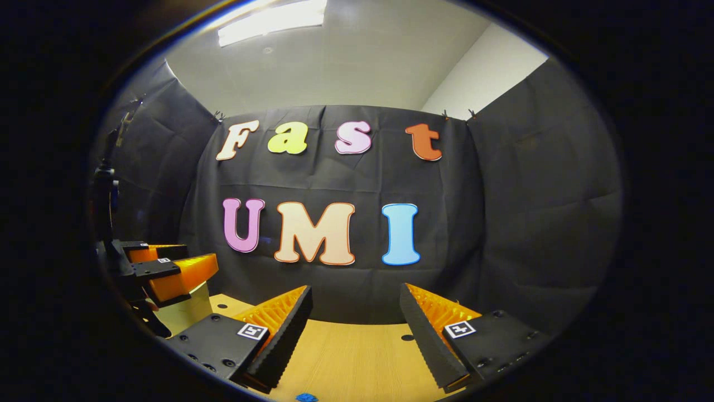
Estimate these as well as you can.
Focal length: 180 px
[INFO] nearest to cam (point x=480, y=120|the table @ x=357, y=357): the table @ x=357, y=357
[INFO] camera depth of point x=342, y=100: 1984 millimeters
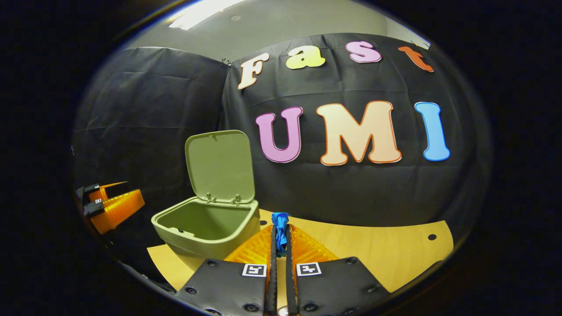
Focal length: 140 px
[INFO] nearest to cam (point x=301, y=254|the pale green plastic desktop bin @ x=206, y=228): point x=301, y=254
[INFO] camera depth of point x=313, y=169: 664 millimeters
